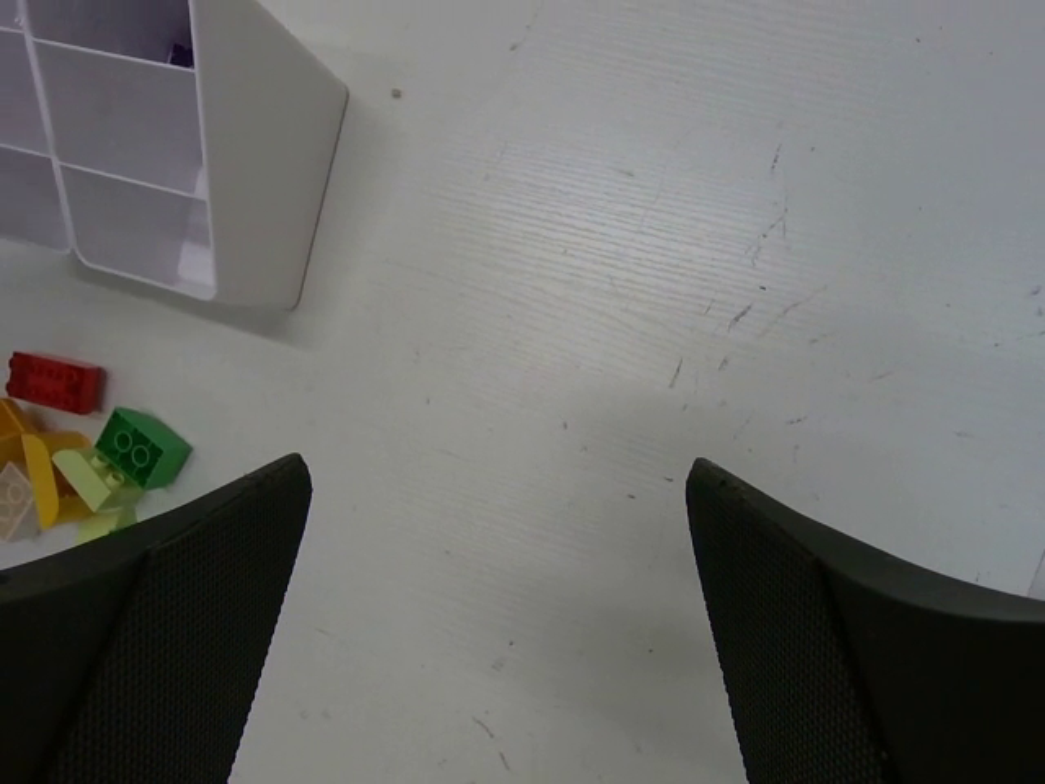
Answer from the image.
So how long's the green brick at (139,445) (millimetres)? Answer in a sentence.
The real-world length of the green brick at (139,445) comes to approximately 55 millimetres.
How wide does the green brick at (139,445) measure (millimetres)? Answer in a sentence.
A grasp on the green brick at (139,445) requires a jaw opening of about 39 millimetres.
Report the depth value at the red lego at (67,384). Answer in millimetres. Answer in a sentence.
The red lego at (67,384) has a depth from the camera of 411 millimetres.
